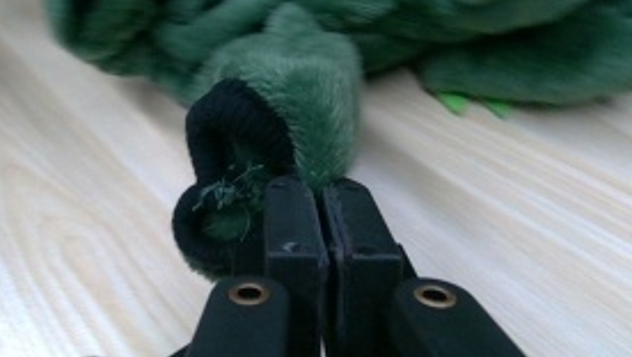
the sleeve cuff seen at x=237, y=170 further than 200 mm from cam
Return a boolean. False
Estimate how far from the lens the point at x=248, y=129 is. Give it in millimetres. 119 mm.
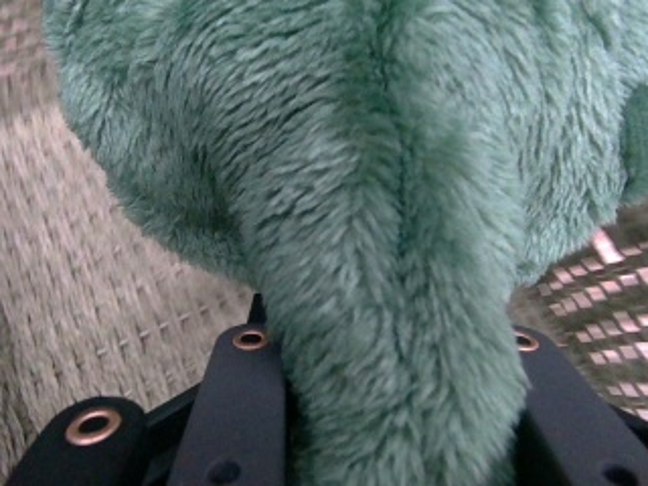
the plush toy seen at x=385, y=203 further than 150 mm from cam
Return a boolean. False
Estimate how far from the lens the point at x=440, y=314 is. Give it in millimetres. 62 mm.
